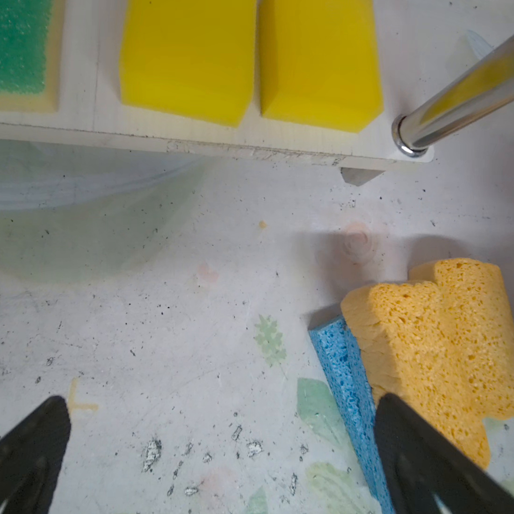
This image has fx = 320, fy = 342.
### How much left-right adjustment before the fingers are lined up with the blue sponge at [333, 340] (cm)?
8.3 cm right

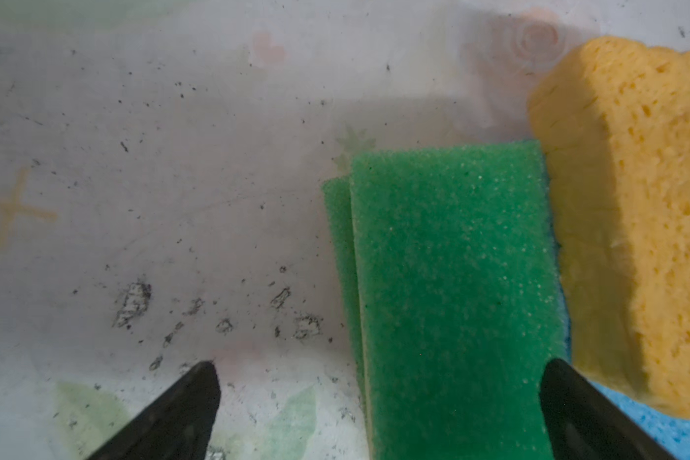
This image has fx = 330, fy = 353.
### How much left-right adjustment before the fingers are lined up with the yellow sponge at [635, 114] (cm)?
8.1 cm right

